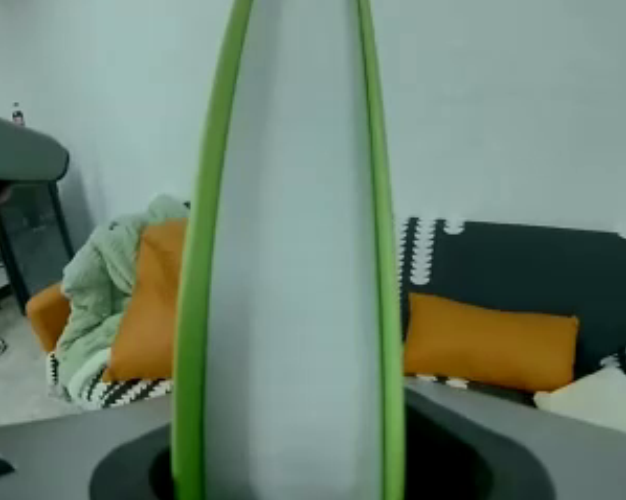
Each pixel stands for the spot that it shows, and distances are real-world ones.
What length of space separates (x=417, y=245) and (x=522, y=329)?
0.945 feet

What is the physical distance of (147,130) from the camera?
113.7 centimetres

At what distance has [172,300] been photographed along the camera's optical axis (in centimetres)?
68.7

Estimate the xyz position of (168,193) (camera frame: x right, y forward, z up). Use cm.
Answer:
(-57.7, 119.3, 21.9)

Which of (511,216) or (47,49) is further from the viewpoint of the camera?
(47,49)

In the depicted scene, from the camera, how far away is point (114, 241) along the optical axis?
811 mm

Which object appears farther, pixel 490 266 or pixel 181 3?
pixel 181 3

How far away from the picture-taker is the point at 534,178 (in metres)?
0.589

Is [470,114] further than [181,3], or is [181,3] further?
[181,3]

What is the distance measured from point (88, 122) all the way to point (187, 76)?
0.846m

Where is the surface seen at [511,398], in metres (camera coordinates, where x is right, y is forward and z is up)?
(0.373, 0.521, -0.289)

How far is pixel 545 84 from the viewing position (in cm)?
50.5

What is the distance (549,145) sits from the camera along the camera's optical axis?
54.8cm

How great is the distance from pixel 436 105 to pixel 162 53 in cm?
96.4

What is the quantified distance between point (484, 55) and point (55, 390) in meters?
1.317

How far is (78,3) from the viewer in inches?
43.61

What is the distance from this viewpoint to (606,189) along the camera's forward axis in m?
0.518
